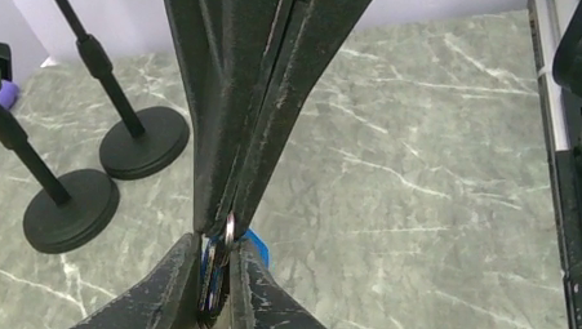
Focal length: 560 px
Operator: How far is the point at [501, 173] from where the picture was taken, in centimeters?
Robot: about 49.5 centimeters
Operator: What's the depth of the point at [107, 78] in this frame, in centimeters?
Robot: about 57.2 centimeters
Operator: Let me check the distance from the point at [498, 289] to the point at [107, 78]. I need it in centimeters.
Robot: about 41.8 centimeters
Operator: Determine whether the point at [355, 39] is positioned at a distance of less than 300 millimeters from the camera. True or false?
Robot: false
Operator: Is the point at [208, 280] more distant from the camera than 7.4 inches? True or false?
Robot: false
